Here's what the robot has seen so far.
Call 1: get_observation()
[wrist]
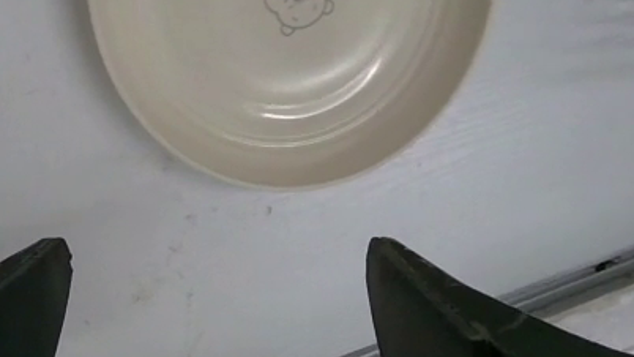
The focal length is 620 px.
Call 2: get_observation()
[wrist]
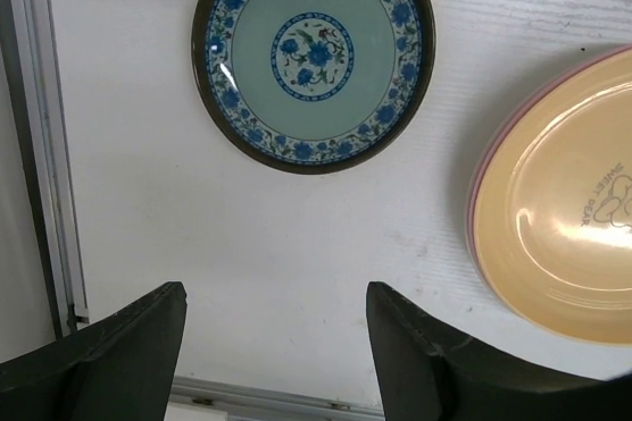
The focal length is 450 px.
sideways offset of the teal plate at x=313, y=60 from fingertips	Right by 2.2 centimetres.
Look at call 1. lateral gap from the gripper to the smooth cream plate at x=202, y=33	Left by 1.0 centimetres.
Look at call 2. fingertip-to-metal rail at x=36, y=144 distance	30.3 centimetres.
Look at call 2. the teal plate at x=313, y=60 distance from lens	28.6 centimetres.
